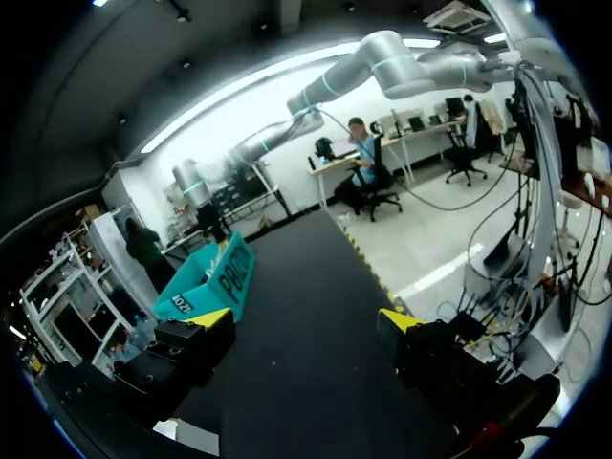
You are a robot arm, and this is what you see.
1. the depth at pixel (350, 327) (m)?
0.38 m
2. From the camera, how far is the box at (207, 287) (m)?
0.48 m
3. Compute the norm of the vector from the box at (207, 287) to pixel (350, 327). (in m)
0.37 m
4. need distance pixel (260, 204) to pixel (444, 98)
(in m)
4.38 m
